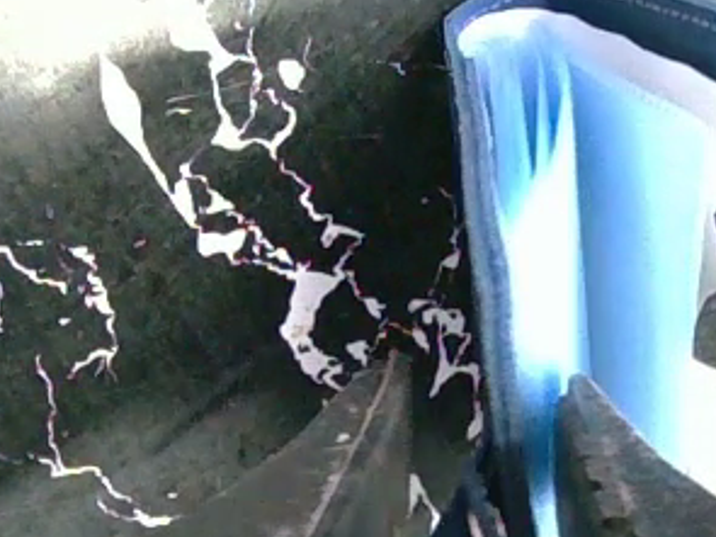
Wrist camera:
Guess how far the spot at (149,110) is from the lens. Give it in inches. No need to be exact. 6
Could you figure out which of the spot at (501,302) and the spot at (433,280) is farther away? spot at (433,280)
Say the depth of the spot at (151,431). Give it in inches. No need to be exact. 7
Work out how far the spot at (707,501) is from the camera's viewpoint. Give it in inches. No need to be exact. 4
what is distance of the spot at (277,95) to the camera
Give it in inches. No need to be exact. 6
Please determine how far apart the spot at (501,302) and the spot at (151,431) are. Give it in inches. No need to be exact. 3
Is the spot at (270,105) less than 10 inches out from the lens? Yes.
